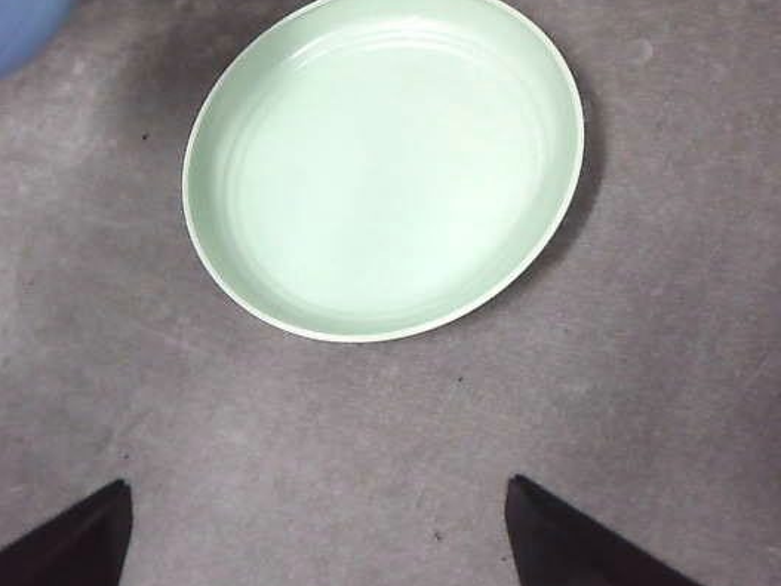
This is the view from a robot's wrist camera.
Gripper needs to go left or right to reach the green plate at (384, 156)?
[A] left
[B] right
B

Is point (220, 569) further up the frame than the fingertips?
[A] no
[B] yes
A

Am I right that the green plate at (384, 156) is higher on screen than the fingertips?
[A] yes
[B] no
A

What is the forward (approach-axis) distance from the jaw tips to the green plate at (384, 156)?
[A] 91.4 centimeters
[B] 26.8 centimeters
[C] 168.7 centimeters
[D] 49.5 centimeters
B

